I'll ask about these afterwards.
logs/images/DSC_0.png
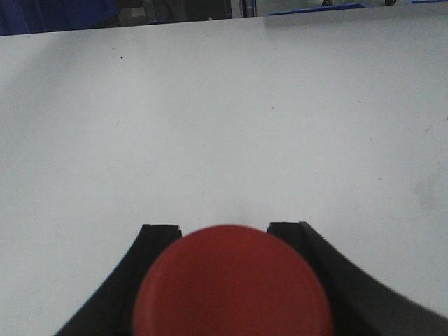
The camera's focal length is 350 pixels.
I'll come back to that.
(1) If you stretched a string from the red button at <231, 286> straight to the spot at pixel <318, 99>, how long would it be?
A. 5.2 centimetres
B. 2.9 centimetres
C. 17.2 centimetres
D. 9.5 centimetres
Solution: C. 17.2 centimetres
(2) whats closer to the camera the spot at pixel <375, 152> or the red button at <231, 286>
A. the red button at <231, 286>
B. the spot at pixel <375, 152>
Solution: A. the red button at <231, 286>
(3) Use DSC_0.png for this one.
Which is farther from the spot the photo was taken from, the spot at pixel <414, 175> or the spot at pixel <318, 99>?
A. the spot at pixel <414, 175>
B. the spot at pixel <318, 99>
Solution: B. the spot at pixel <318, 99>
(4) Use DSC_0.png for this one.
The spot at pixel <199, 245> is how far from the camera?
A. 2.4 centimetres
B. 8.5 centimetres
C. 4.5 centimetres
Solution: B. 8.5 centimetres
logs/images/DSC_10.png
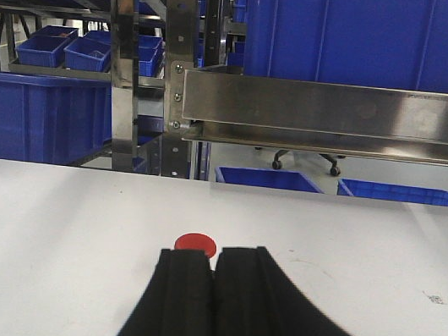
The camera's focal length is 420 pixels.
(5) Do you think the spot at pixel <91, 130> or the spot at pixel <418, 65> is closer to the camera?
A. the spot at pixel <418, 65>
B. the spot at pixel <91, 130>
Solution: A. the spot at pixel <418, 65>
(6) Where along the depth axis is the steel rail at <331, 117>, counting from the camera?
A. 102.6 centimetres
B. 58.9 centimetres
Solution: B. 58.9 centimetres
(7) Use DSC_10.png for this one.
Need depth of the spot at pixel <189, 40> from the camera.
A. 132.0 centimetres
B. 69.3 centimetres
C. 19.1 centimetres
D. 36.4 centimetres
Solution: B. 69.3 centimetres
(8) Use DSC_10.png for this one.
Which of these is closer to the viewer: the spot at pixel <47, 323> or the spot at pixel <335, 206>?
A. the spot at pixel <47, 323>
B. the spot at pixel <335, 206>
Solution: A. the spot at pixel <47, 323>
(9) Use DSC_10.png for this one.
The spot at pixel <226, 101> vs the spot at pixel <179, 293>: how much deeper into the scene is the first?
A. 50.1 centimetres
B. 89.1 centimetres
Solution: A. 50.1 centimetres
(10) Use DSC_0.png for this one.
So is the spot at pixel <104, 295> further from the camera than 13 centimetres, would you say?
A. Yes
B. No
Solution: B. No
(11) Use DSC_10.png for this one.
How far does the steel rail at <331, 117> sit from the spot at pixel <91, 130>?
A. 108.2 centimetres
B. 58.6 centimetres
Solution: B. 58.6 centimetres
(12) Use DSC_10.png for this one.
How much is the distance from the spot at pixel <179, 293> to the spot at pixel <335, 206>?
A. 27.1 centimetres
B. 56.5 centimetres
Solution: B. 56.5 centimetres
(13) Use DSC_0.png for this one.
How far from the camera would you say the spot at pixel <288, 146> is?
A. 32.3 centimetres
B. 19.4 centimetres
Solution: B. 19.4 centimetres
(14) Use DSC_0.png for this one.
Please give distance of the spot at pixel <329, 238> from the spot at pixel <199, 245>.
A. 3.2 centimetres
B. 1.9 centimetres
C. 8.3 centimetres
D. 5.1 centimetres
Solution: C. 8.3 centimetres
